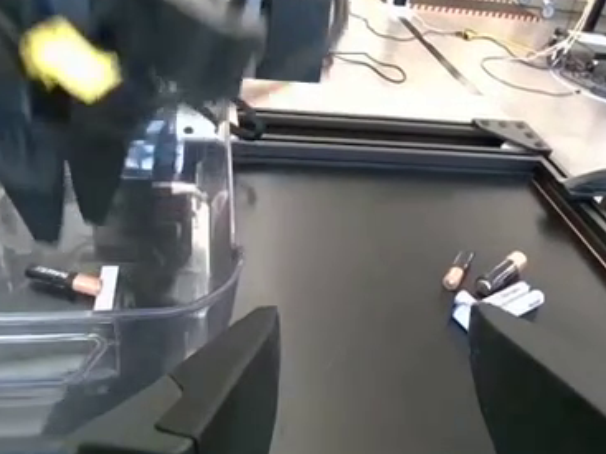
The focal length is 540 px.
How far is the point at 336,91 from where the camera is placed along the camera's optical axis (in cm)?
259.7

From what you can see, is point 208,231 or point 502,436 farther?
point 208,231

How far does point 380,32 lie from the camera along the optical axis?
11.578 feet

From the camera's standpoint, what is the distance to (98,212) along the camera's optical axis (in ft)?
0.95

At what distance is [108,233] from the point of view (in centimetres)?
36.3

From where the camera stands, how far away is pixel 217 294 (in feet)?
0.59

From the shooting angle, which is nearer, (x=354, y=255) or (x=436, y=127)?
(x=354, y=255)

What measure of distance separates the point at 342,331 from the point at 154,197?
0.18 metres

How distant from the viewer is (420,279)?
0.36m

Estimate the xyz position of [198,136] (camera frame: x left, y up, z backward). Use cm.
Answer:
(8.3, 7.2, -43.2)

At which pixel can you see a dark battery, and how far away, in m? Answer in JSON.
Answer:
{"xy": [65, 281], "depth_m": 0.315}

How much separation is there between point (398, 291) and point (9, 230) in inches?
10.21

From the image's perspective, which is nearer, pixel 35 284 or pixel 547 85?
pixel 35 284

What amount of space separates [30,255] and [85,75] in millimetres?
172

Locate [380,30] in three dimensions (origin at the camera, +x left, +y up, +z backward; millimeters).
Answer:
(-516, 1297, -3539)

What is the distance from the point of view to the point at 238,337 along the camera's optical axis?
0.299 ft

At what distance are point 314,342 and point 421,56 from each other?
127.27 inches

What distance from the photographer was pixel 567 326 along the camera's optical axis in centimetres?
34.5
